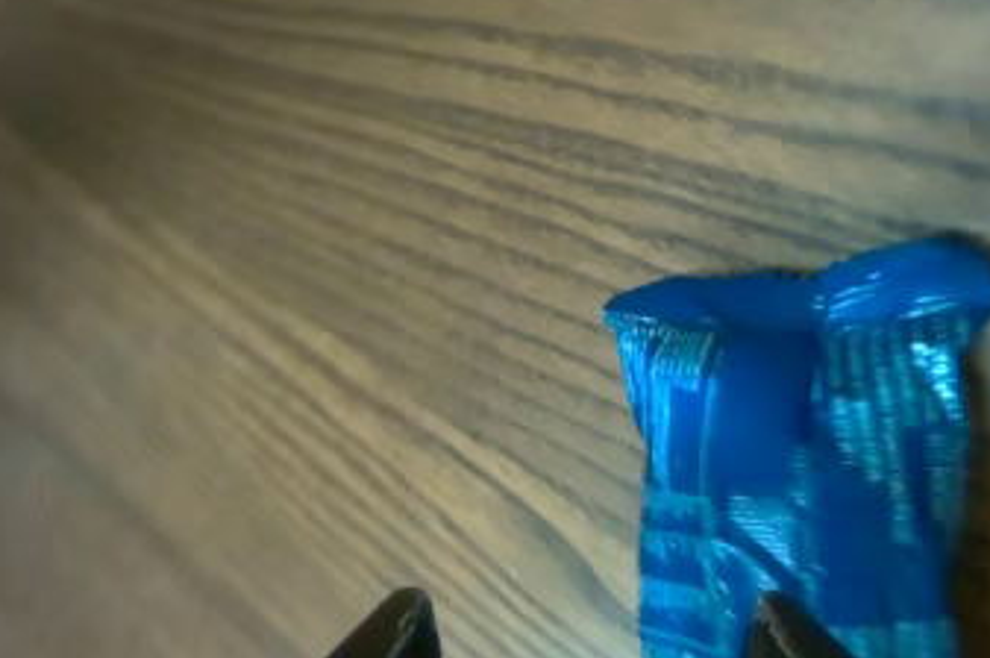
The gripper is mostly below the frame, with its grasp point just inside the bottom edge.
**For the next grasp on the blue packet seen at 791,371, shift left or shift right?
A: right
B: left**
A: right

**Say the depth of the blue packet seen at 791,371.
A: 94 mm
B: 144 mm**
B: 144 mm

